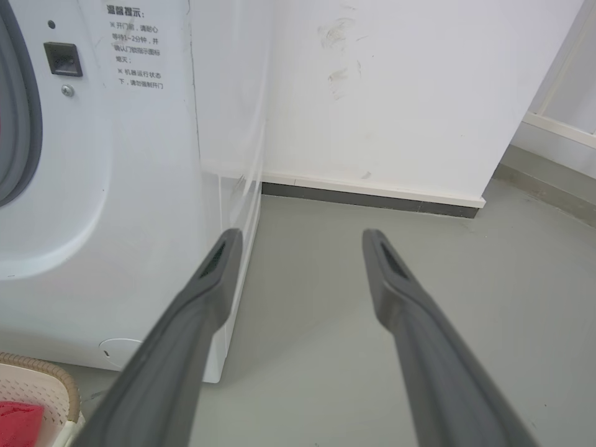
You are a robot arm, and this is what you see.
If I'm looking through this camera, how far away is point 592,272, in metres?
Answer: 0.842 metres
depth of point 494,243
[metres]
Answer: 0.901 metres
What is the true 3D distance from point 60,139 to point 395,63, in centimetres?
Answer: 72.4 centimetres
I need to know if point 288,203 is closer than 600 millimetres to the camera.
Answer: No
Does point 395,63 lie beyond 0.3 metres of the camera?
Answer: Yes
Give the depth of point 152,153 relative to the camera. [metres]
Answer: 0.237 metres
